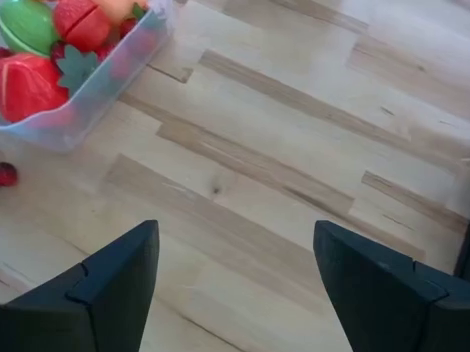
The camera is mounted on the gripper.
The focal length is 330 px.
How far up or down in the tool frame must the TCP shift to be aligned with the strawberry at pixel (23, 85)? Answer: Move 35 mm up.
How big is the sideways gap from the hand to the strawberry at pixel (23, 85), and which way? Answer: Estimate: 159 mm left.
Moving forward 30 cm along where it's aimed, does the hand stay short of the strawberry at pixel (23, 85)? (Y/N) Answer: N
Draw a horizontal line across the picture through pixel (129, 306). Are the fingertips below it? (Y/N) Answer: N.
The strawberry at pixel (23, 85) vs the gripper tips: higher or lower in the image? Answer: In the image, the strawberry at pixel (23, 85) appears higher than the gripper tips.
